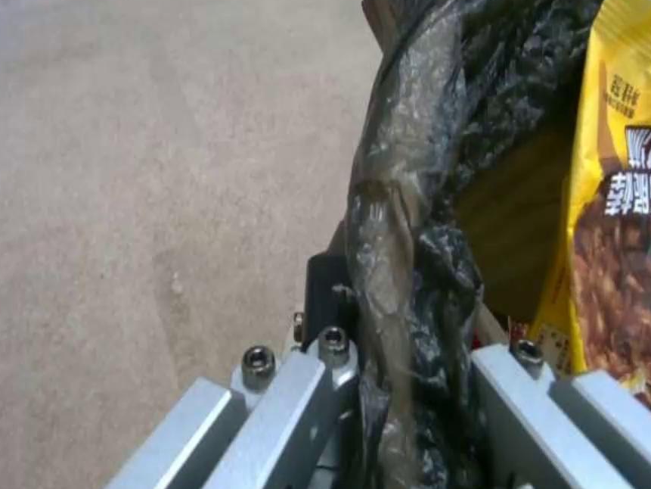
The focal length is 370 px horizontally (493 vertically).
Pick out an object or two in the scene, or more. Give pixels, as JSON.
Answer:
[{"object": "yellow wrapper", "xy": [626, 166]}]

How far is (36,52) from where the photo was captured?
828 mm

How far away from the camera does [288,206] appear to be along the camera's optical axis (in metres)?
0.598

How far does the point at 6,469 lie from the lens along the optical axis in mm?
352

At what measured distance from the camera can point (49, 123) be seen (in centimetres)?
68.5

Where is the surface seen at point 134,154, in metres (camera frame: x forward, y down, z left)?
(0.649, -0.120, 0.340)

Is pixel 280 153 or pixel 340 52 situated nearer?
pixel 280 153

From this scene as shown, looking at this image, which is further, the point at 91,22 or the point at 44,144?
the point at 91,22

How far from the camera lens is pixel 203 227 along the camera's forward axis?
559mm

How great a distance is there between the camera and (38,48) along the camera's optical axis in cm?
83.7

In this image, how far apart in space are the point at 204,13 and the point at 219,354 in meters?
0.854

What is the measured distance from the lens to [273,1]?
1.114 meters

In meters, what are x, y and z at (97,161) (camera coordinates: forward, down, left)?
(0.630, -0.107, 0.395)

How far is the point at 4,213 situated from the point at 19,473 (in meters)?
0.337

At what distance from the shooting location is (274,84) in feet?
2.713

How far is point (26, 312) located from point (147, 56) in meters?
0.567
